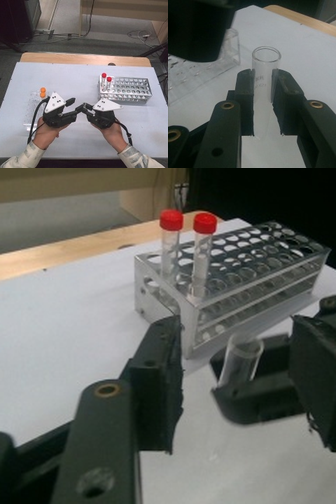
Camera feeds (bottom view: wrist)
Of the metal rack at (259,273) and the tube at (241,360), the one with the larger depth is the metal rack.
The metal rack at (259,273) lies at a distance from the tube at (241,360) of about 22 cm.
